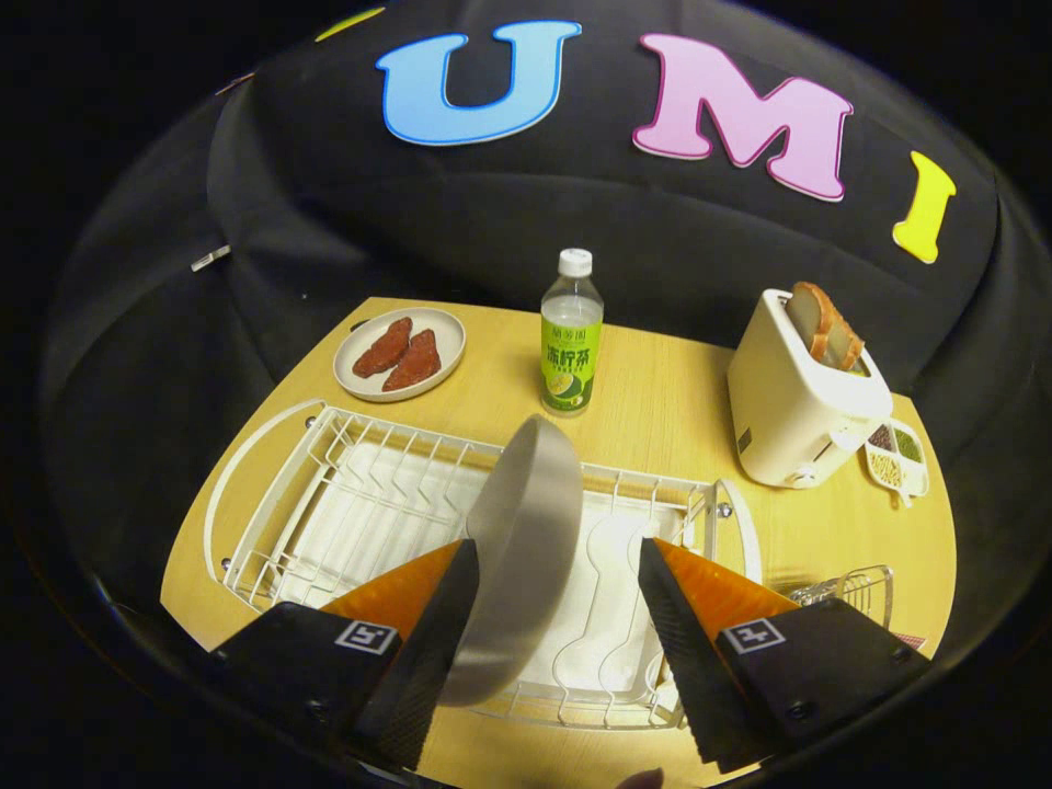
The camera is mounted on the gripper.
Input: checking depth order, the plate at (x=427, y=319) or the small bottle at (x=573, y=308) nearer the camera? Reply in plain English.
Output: Between the plate at (x=427, y=319) and the small bottle at (x=573, y=308), the one that comes first in depth is the small bottle.
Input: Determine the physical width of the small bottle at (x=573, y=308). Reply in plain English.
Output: The real width of the small bottle at (x=573, y=308) is roughly 5 cm.
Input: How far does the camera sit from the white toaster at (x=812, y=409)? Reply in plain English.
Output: The distance from the camera to the white toaster at (x=812, y=409) comes out to 26 cm.
